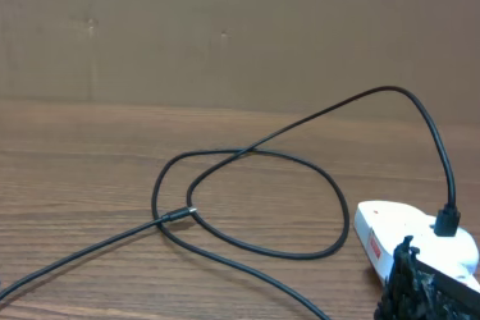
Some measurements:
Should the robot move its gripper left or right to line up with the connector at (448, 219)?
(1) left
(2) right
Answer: (2)
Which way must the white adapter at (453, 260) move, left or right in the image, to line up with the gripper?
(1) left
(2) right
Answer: (1)
